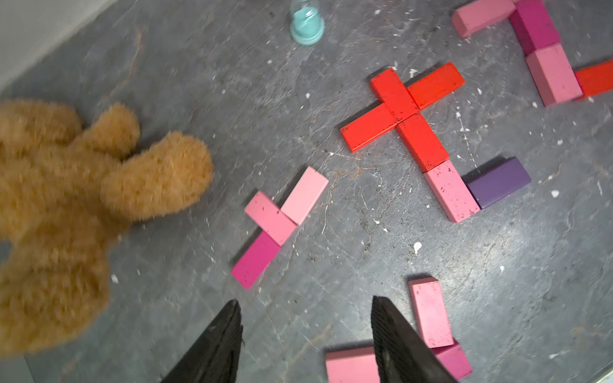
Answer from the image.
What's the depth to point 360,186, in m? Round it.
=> 0.29 metres.
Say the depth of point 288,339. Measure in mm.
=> 283 millimetres.
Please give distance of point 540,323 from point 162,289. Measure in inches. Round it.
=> 17 inches.
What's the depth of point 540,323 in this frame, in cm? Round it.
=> 26 centimetres.
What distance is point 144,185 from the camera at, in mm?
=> 241 millimetres.
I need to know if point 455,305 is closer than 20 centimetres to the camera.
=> No.
